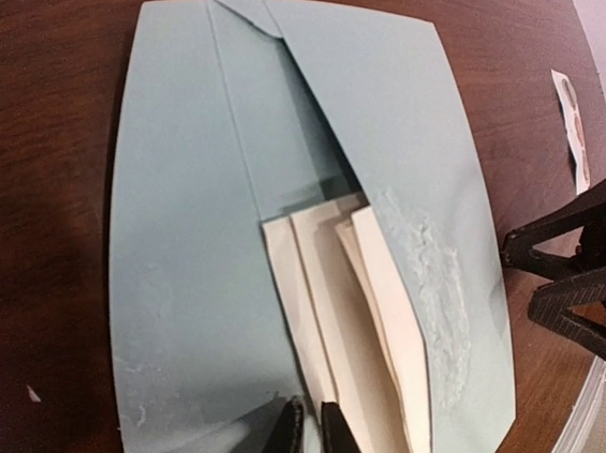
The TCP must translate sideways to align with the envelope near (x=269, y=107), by 1.2 centimetres left.
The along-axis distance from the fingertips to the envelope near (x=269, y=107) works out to 3.4 centimetres.
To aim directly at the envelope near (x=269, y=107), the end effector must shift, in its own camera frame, up.
